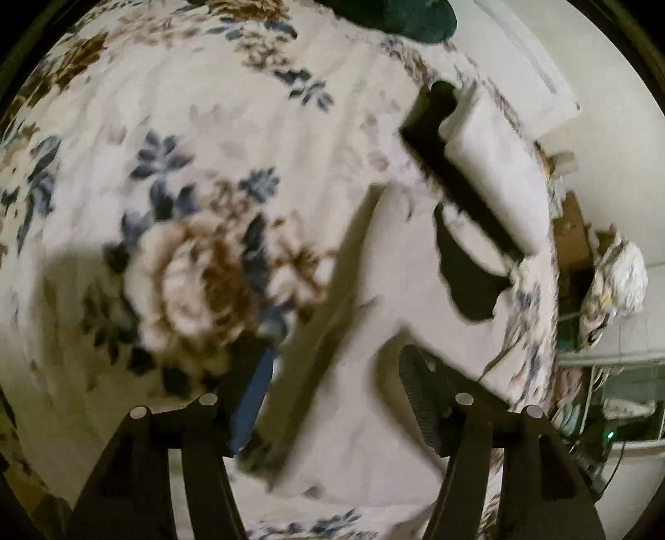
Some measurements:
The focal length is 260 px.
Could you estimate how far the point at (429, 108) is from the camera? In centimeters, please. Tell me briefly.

That's 30.3 cm.

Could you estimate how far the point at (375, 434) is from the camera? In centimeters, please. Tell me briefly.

That's 19.3 cm.

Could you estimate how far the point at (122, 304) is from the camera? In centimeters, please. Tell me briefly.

That's 12.3 cm.

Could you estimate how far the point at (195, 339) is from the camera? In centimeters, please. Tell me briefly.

That's 14.8 cm.

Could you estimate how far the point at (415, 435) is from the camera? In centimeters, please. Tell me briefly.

That's 21.4 cm.

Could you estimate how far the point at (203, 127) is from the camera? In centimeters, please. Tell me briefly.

That's 16.2 cm.

